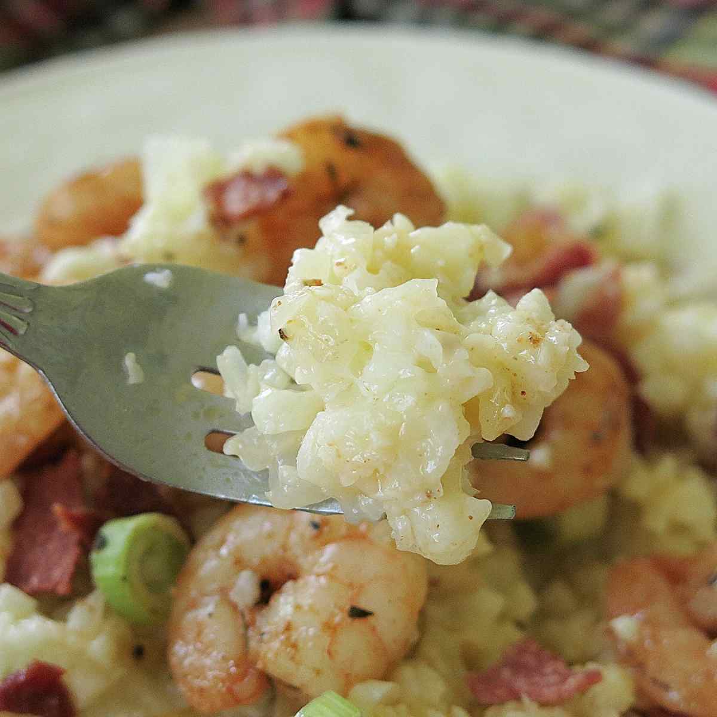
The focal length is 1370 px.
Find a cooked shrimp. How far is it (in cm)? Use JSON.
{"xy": [330, 186], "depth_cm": 21.8}
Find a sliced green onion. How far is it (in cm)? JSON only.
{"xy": [140, 564], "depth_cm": 19.4}
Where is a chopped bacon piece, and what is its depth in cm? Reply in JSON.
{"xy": [72, 520], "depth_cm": 19.8}
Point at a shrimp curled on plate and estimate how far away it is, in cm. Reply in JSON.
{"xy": [291, 606], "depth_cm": 17.9}
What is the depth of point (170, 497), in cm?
20.5
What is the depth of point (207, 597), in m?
0.186
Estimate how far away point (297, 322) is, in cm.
15.8
